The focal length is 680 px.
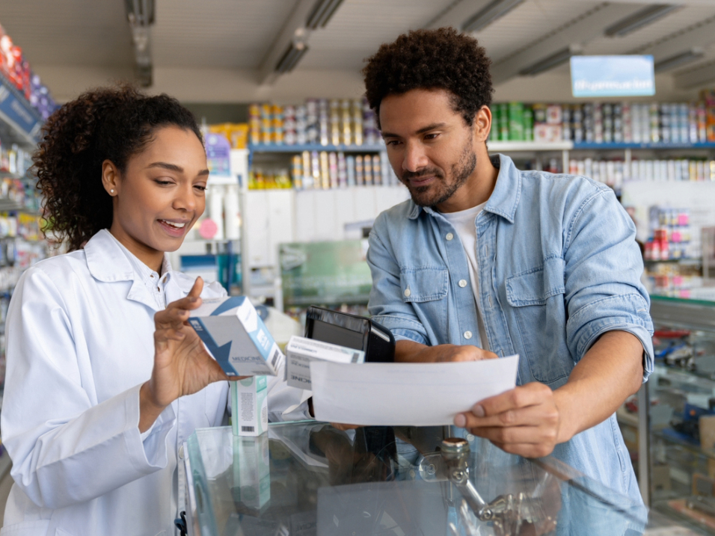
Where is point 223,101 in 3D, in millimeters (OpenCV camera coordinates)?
(-1695, -2118, 8650)

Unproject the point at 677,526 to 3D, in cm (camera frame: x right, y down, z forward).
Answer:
(165, 133, 349)

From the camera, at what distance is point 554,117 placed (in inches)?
328

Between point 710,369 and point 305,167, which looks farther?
point 305,167

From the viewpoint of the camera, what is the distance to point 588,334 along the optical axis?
53.1 inches

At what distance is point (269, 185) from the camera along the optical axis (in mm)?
7709

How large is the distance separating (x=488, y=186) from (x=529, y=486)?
0.81 m

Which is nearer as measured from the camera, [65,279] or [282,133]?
[65,279]

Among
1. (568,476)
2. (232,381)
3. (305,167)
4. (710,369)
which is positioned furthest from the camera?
(305,167)

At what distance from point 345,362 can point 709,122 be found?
9221 mm

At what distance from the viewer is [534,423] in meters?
0.99

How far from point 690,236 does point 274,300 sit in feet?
16.5

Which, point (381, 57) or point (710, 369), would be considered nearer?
point (381, 57)

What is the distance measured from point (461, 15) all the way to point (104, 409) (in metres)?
6.14

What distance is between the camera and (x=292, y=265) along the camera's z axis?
16.9 feet

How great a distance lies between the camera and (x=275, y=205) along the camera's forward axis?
7365 mm

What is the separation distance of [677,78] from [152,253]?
32.7ft

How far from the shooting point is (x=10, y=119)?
5151 millimetres

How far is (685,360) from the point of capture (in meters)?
3.52

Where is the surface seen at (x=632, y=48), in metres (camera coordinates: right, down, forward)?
(3.47, -2.76, 8.54)

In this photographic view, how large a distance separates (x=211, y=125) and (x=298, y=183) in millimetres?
1202

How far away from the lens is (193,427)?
1570 millimetres

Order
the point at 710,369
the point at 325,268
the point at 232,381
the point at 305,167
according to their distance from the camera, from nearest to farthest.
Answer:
the point at 232,381 → the point at 710,369 → the point at 325,268 → the point at 305,167
